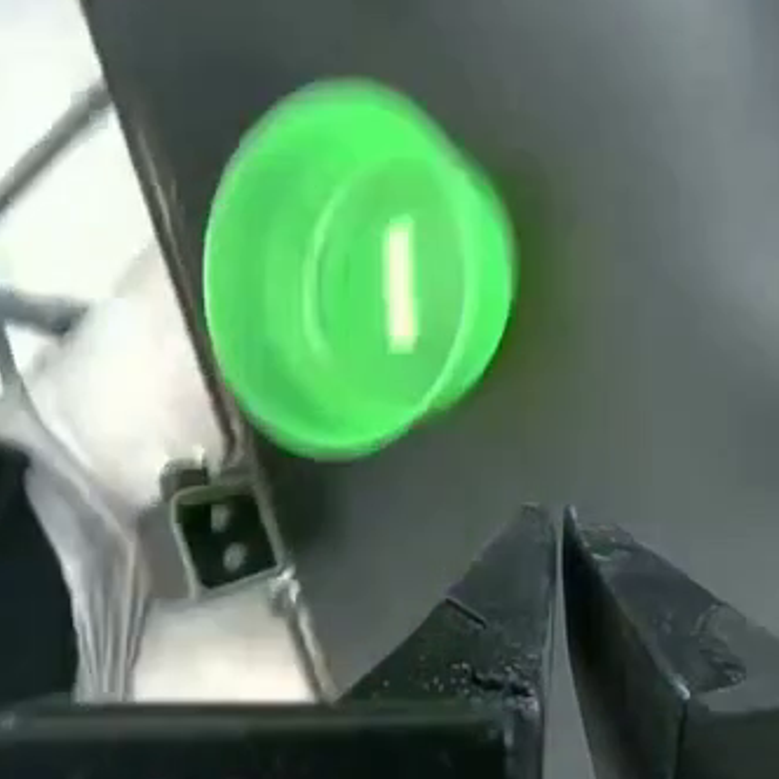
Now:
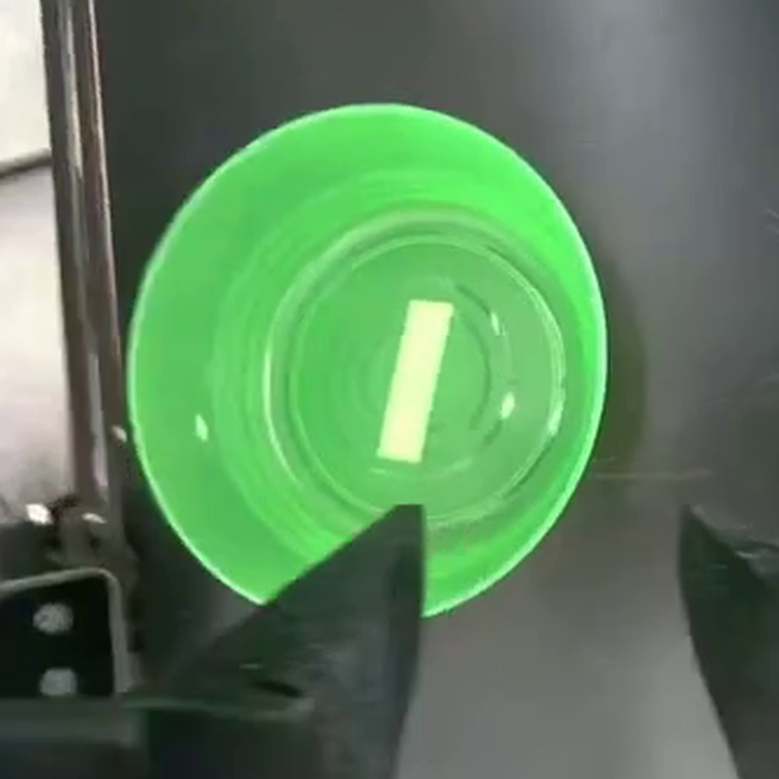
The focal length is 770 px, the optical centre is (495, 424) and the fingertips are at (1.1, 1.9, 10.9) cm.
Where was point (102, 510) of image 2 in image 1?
[241, 450]
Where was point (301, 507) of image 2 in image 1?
[349, 394]
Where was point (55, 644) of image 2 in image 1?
[226, 533]
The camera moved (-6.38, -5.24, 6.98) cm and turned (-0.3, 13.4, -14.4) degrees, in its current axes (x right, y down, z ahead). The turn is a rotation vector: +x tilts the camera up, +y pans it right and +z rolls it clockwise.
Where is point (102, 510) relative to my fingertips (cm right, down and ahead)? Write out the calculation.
In image 1: (241, 450)
Lens distortion: small
Without the rotation = (241, 450) rotated by (0.3, -13.4, 14.4) degrees = (25, 353)
Disparity in y = 353 − 510 = -157 px
Pixels from centre = 353 − 424 = -71 px
Depth = (focal length × move down − pixels from centre × move ahead) / disparity = (770 × (-5.24) − (-71) × 6.98) / (-157) = (-4034.8 − (-495.58)) / (-157) = -3539.22 / (-157) = 22.5 cm
Right of the camera = (x − centre x) × depth / focal length = (102 − 495) × 22.5 / 770 = -11.5 cm
Down from the camera = (y − centre y) × depth / focal length = (510 − 424) × 22.5 / 770 = 2.5 cm
Offset = (right, down, depth) − fingertips = (-11.5, 2.5, 22.5) − (1.1, 1.9, 10.9) = (-12.6, 0.6, 11.6) cm
Is that point where the fingertips would close? no
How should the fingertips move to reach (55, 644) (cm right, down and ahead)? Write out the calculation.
In image 1: (226, 533)
Lens distortion: small
Without the rotation = (226, 533) rotated by (0.3, -13.4, 14.4) degrees = (-18, 439)
Disparity in y = 439 − 644 = -205 px
Pixels from centre = 439 − 424 = 15 px
Depth = (focal length × move down − pixels from centre × move ahead) / disparity = (770 × (-5.24) − 15 × 6.98) / (-205) = (-4034.8 − 104.7) / (-205) = -4139.5 / (-205) = 20.2 cm
Right of the camera ≈ -11.7 cm
Down from the camera ≈ 5.8 cm
Offset = (right, down, depth) − fingertips = (-11.7, 5.8, 20.2) − (1.1, 1.9, 10.9) = (-12.8, 3.9, 9.3) cm
Is that point where the fingertips would close? no
